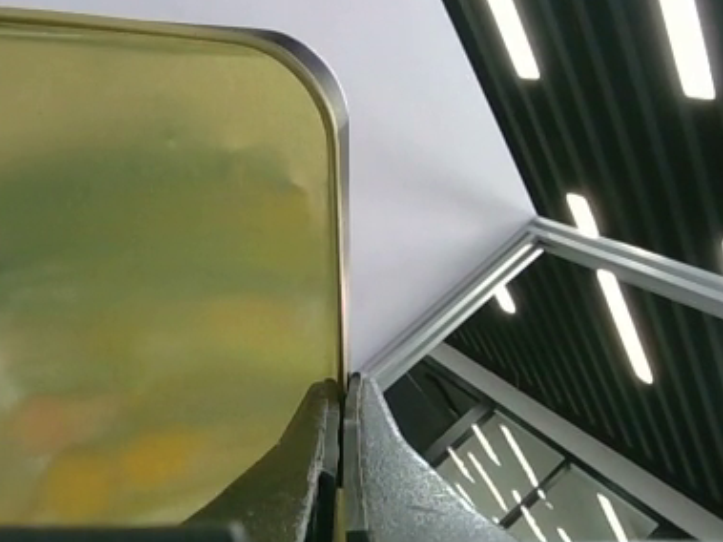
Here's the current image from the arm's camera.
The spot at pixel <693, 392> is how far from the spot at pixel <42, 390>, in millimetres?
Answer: 3492
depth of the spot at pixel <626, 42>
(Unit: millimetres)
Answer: 2345
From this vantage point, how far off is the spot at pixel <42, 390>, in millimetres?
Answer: 150
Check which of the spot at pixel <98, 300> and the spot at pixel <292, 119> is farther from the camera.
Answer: spot at pixel <98, 300>
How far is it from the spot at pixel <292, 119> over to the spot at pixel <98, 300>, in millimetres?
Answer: 53
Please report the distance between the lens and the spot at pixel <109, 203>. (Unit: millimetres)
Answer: 128
